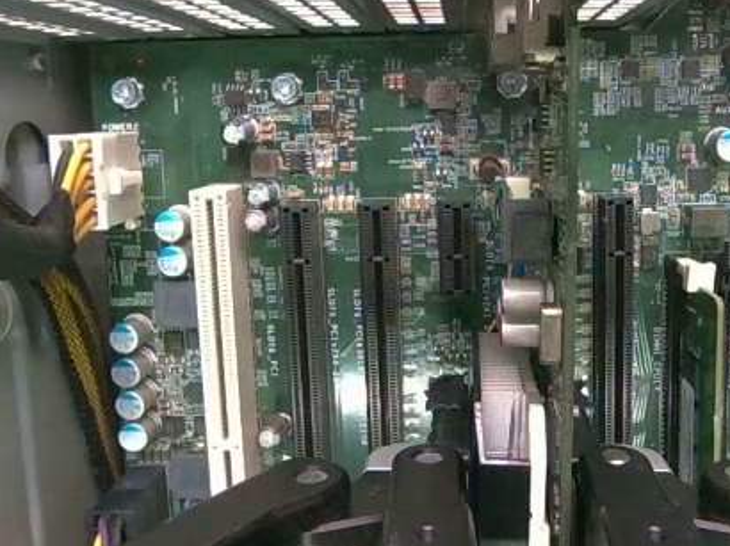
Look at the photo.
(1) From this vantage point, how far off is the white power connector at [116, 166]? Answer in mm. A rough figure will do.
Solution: Depth: 169 millimeters.
